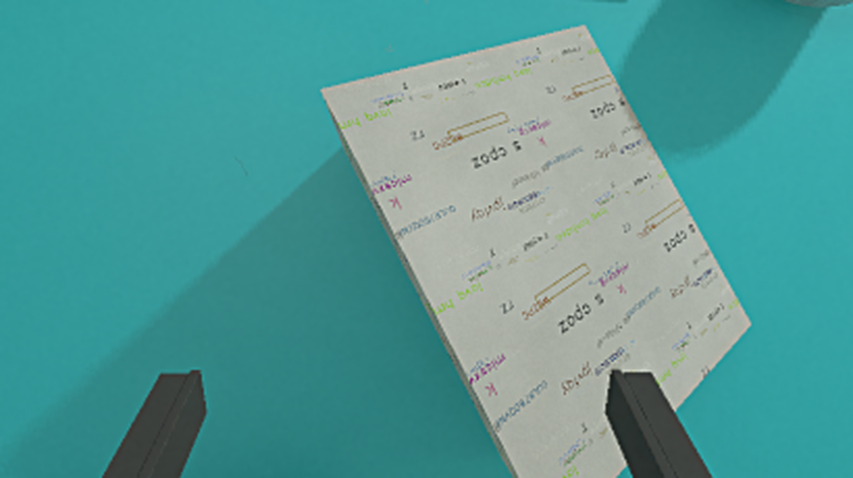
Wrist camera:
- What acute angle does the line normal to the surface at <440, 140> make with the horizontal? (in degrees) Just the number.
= 54
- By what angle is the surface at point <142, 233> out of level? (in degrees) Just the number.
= 0
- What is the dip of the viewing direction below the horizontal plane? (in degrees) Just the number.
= 86
